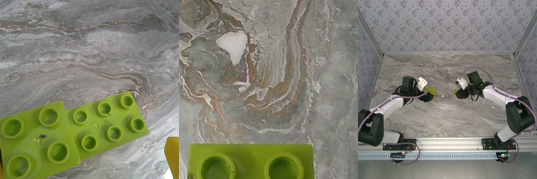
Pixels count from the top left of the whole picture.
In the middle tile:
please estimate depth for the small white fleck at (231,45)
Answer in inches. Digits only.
8.4

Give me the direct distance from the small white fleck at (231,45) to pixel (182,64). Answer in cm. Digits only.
3.3

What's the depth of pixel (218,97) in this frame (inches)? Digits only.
8.1

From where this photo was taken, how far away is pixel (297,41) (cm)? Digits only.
20.5

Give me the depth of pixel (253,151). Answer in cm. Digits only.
8.6

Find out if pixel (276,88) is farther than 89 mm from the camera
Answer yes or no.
yes

